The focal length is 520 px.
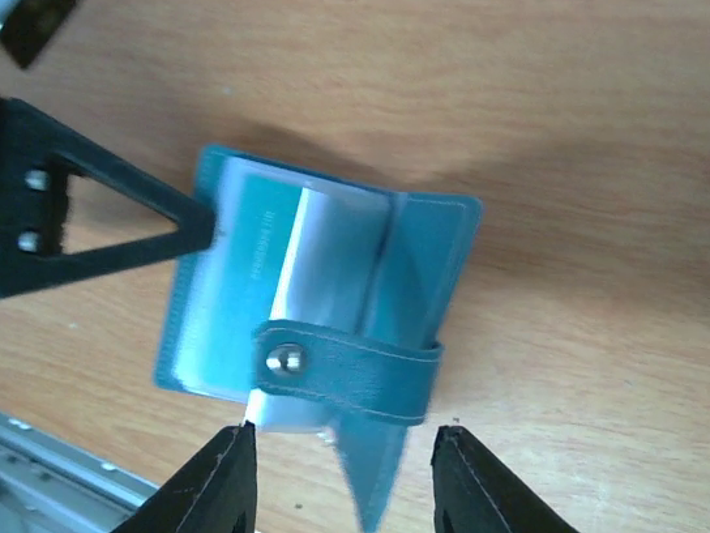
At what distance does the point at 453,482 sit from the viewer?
0.278ft

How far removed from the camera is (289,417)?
0.177 metres

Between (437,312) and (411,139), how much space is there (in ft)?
0.300

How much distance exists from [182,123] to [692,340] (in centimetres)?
23.6

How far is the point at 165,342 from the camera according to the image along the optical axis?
20.6 cm

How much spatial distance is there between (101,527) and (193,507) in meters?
0.263

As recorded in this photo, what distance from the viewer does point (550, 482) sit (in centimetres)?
19.7

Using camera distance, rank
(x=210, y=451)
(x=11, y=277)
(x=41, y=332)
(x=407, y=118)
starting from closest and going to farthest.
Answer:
(x=210, y=451) < (x=11, y=277) < (x=407, y=118) < (x=41, y=332)

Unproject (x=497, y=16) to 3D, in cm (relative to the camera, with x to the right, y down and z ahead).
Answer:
(5.6, -9.7, 20.1)

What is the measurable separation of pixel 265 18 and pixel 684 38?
16.8cm

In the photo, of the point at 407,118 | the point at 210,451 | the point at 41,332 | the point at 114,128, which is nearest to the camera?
the point at 210,451

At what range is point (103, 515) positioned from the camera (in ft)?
0.902

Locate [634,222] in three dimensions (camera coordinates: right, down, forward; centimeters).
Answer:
(10.1, -1.6, 18.6)

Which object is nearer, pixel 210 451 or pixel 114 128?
pixel 210 451

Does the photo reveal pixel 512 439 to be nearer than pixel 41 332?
Yes

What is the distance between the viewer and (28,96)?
286mm

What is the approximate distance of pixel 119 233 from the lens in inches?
10.46

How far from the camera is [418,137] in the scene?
0.695 feet

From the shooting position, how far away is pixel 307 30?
0.228 m

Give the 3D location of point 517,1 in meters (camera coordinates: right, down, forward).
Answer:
(0.062, -0.102, 0.199)

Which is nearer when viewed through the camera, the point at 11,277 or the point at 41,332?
the point at 11,277

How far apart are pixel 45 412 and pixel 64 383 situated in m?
0.024

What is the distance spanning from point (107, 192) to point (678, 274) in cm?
26.3
